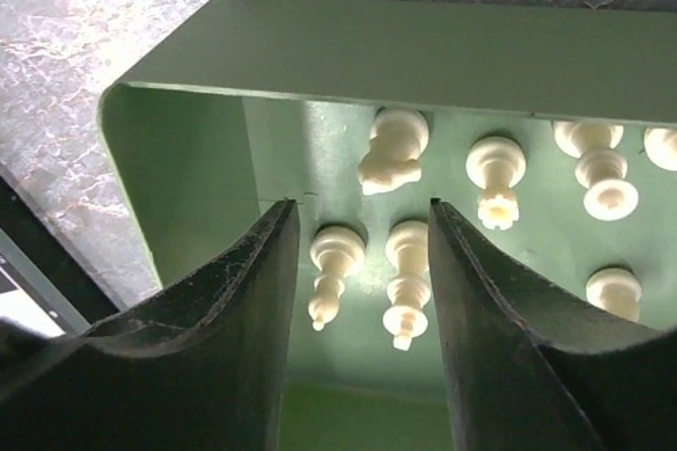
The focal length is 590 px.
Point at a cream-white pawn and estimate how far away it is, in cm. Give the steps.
Pixel: (337, 245)
Endpoints: (334, 317), (338, 226)
Apparent size = √((338 − 334)² + (317 − 226)²) = 91 px
Actual size ≈ 3.2 cm
Depth = focal length × actual size / apparent size = 590 × 3.2 / 91 = 20.7 cm
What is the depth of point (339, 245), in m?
0.203
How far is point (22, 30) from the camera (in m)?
0.183
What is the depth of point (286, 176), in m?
0.199
